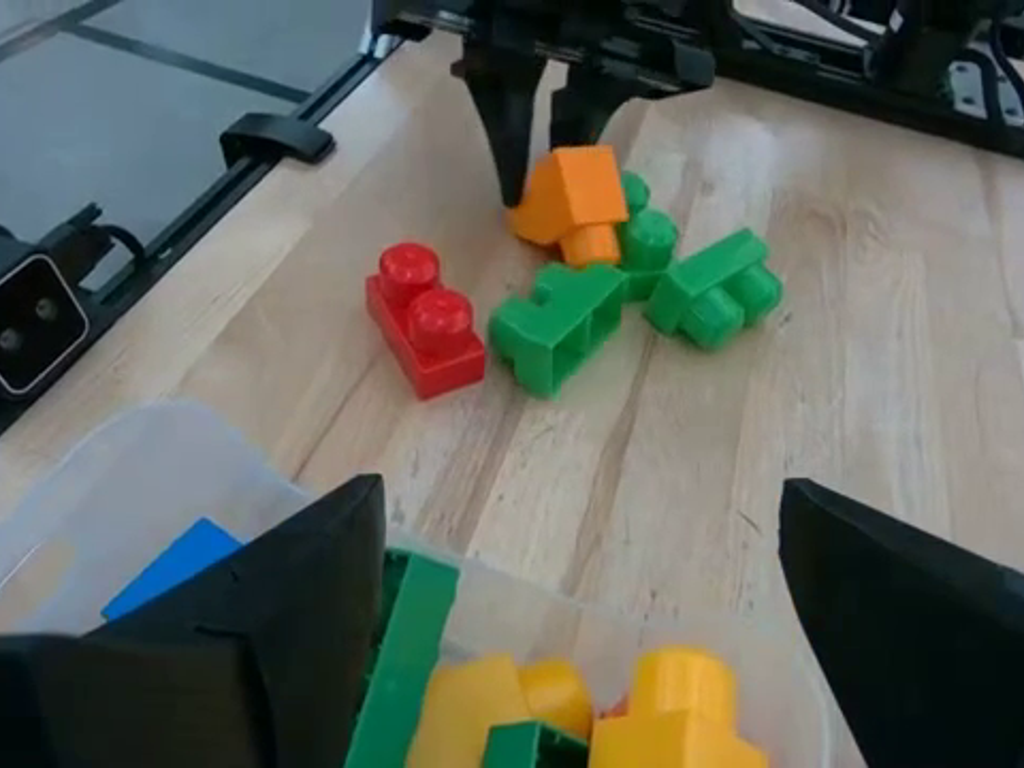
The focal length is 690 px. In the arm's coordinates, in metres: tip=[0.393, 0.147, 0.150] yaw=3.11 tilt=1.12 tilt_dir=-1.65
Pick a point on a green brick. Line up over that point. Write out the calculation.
Green brick: at (720, 291)
Spot straight below the gripper: (523, 726)
Error right in the picture ≈ 0.093 m
Error up in the picture ≈ 0.195 m
Picture right, in the arm's axes = (cos(yaw), sin(yaw)) = (cos(3.11), sin(3.11)) = (-1.000, 0.032)
Picture up, in the arm's axes = (-sin(yaw), cos(yaw)) = (-0.032, -1.000)
Move = error right · picture right + error up · picture up = 0.093 · (-1.000, 0.032) + 0.195 · (-0.032, -1.000) = (-0.099, -0.192) m
Target = tip + move = (0.393, 0.147) + (-0.099, -0.192) = (0.294, -0.045) m
Distance to move = √((-0.099)² + (-0.192)²) = 0.216 m
Already lined up (within 0.02 m)? 0.216 ≥ 0.02, so no
